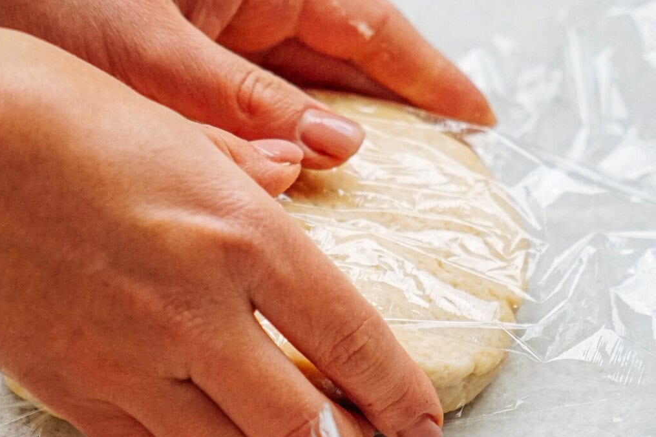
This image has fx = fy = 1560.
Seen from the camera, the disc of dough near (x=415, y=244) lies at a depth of 53.3 cm.
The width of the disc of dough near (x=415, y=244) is 17.7 cm.
